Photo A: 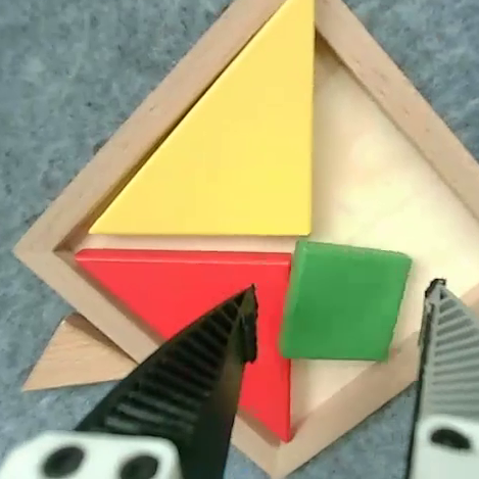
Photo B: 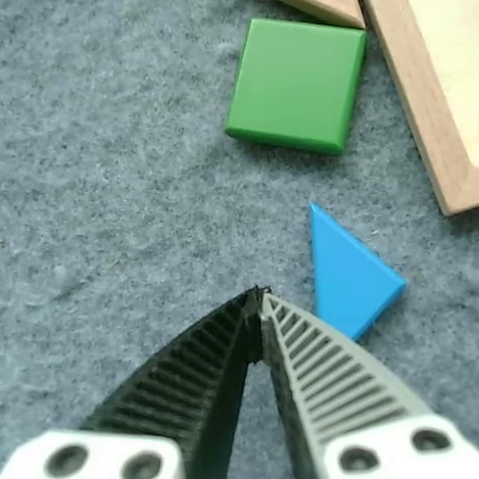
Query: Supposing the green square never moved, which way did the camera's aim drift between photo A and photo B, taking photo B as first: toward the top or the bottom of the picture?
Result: the top
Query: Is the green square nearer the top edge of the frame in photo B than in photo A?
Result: yes
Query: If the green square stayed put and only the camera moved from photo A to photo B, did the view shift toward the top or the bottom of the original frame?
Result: the bottom
